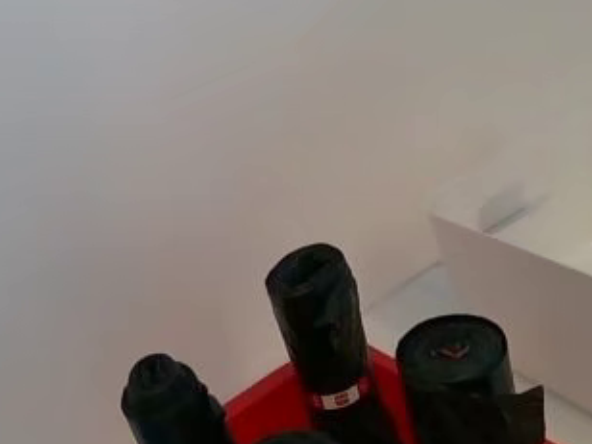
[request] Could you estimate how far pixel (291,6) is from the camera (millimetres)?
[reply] Roughly 524 millimetres.
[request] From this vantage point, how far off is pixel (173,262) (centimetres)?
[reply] Roughly 52 centimetres.
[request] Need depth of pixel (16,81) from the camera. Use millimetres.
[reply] Roughly 432 millimetres.
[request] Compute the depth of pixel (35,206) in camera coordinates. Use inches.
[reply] Roughly 18 inches.
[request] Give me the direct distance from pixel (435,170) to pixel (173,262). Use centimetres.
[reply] Roughly 25 centimetres.
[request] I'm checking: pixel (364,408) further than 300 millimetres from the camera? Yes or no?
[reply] Yes.
